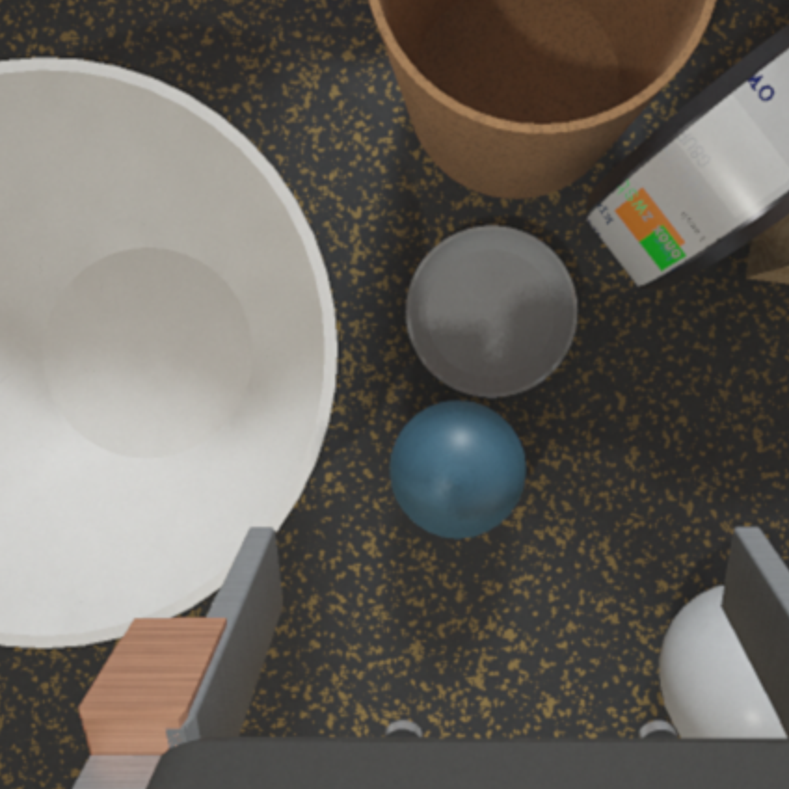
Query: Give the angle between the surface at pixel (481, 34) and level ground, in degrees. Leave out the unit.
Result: 0
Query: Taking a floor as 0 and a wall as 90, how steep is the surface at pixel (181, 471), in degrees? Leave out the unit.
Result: 48
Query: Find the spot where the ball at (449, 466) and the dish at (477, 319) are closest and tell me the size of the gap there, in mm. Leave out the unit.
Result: 4
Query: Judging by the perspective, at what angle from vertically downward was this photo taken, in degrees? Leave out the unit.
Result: 7
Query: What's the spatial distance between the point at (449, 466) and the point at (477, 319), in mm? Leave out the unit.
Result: 60
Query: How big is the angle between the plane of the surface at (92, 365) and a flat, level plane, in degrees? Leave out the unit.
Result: 0
